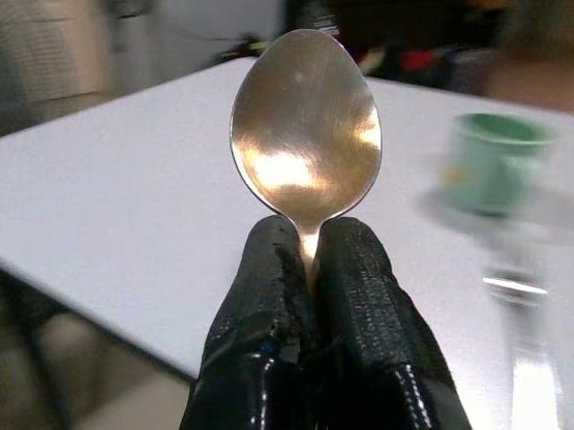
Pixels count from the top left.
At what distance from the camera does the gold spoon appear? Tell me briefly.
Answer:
That's 118 millimetres.
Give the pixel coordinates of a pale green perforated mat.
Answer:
I can't answer that: there isn't a pale green perforated mat in the photo.
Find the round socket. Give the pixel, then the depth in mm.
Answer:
The camera can't see the round socket from here.
